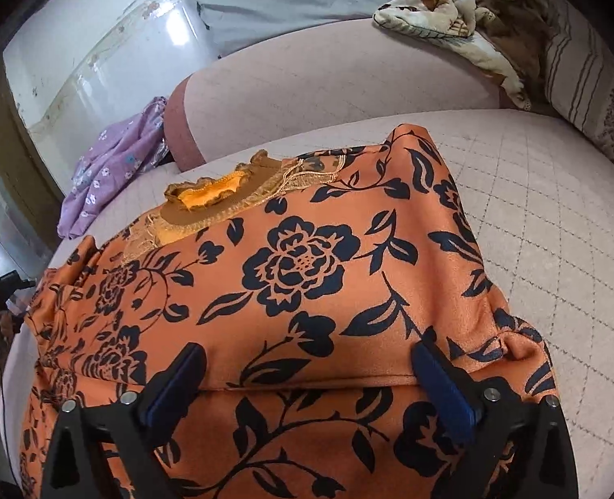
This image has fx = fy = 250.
<question>how far away is the spot at pixel (225, 326) from the camera in this shot</question>
<answer>around 0.120 m</answer>
<question>Roughly how far is the spot at pixel (128, 351) from the spot at pixel (194, 131) in the actual scene?</question>
<answer>around 0.440 m</answer>
<question>please estimate depth for the spot at pixel (192, 117)</question>
<answer>around 0.414 m</answer>
<question>distance camera the spot at pixel (194, 131)</question>
<answer>around 0.427 m</answer>
